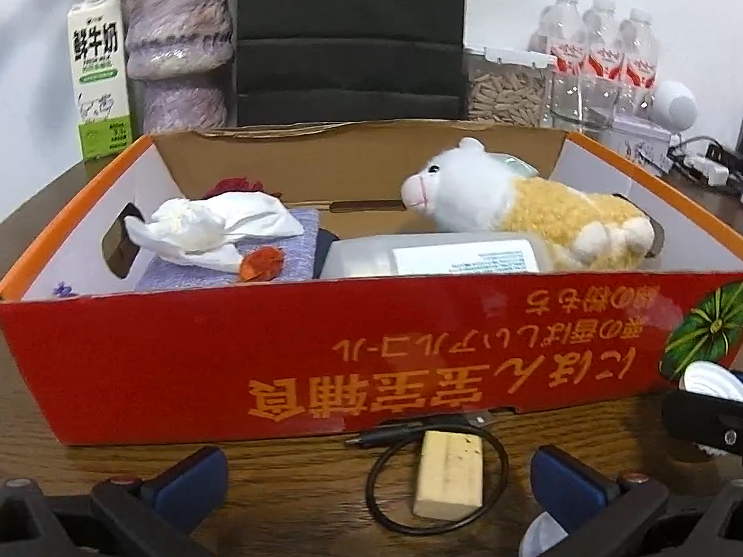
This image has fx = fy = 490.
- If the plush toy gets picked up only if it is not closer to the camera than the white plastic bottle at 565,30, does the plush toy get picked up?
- No
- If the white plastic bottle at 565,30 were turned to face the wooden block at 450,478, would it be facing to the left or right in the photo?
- Left
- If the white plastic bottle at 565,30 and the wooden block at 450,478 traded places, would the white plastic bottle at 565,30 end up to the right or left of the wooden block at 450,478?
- Left
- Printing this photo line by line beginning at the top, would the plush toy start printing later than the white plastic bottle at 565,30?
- Yes
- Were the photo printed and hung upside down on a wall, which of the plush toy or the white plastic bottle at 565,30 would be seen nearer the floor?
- The white plastic bottle
